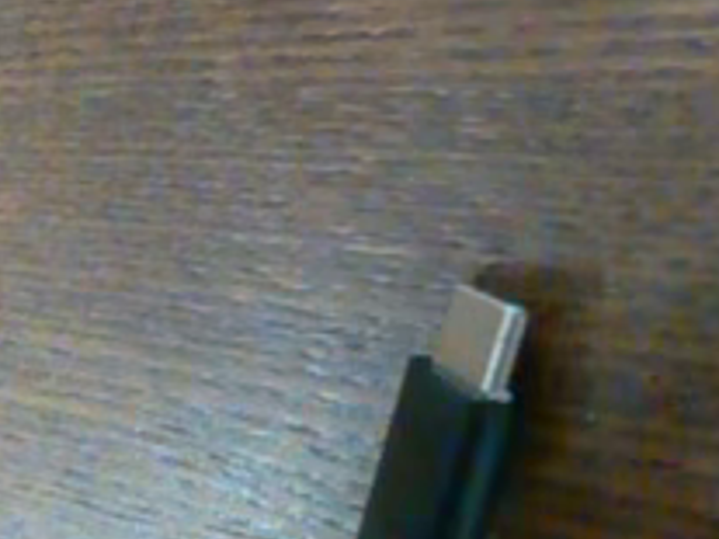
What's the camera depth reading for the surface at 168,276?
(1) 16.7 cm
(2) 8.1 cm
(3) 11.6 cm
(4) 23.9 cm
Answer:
(3) 11.6 cm
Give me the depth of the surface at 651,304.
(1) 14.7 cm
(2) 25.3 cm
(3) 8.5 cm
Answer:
(3) 8.5 cm
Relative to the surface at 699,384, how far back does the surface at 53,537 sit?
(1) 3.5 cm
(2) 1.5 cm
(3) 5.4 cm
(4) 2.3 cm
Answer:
(3) 5.4 cm
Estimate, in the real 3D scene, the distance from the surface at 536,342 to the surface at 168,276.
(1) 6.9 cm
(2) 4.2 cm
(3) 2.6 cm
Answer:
(2) 4.2 cm
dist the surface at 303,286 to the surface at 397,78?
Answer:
2.2 cm.
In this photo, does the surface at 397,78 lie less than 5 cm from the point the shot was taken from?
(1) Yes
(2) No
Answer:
(2) No
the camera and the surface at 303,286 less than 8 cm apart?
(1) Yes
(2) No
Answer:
(2) No
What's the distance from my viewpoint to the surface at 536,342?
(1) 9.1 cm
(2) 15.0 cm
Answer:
(1) 9.1 cm
